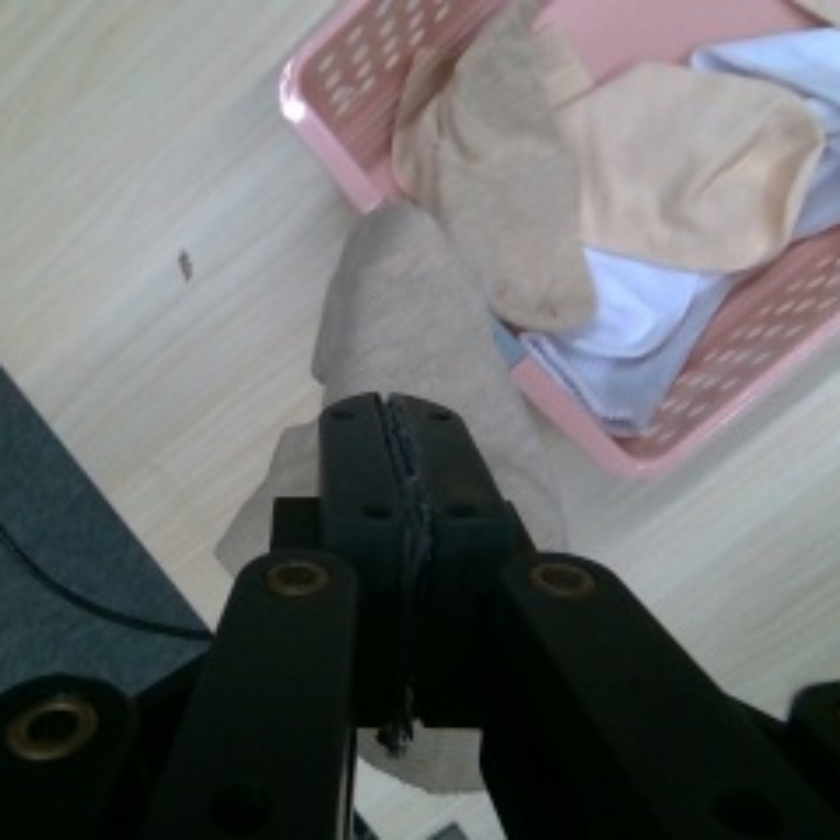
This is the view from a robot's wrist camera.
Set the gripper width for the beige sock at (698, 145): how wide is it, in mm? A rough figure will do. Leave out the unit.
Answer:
95
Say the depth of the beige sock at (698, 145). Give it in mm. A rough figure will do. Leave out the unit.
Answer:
320
